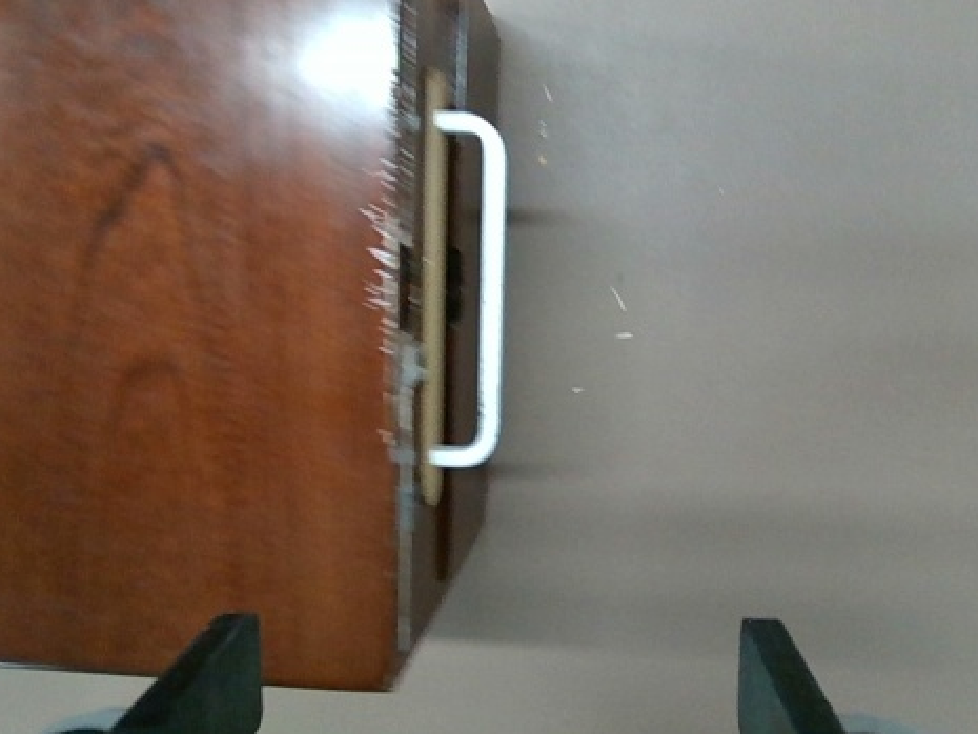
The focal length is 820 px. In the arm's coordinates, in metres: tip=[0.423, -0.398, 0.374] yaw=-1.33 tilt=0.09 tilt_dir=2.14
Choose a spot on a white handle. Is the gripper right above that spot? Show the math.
White handle: pixel (451, 120)
Going straight down, the gripper lands at: (588, 354)
Offset right in the picture ≈ -0.054 m
Offset up in the picture ≈ 0.133 m
Picture right, in the arm's axes = (cos(yaw), sin(yaw)) = (cos(-1.33), sin(-1.33)) = (0.238, -0.971)
Picture up, in the arm's axes = (-sin(yaw), cos(yaw)) = (0.971, 0.238)
Move = offset right · picture right + offset up · picture up = -0.054 · (0.238, -0.971) + 0.133 · (0.971, 0.238) = (0.116, 0.084) m
Target = tip + move = (0.423, -0.398) + (0.116, 0.084) = (0.539, -0.314) m
Length of the move = √(0.116² + 0.084²) = 0.143 m
Lined up (within 0.02 m)? 0.143 ≥ 0.02, so no
